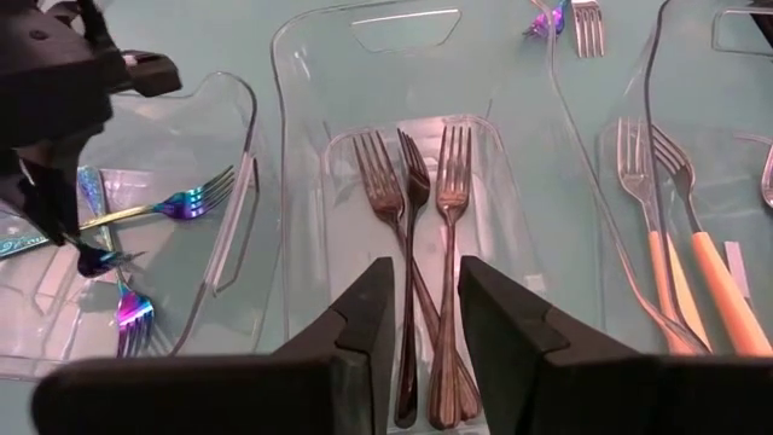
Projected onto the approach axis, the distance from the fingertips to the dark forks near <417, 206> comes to 18 centimetres.
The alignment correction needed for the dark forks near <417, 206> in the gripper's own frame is 1 centimetre to the right and 4 centimetres down.
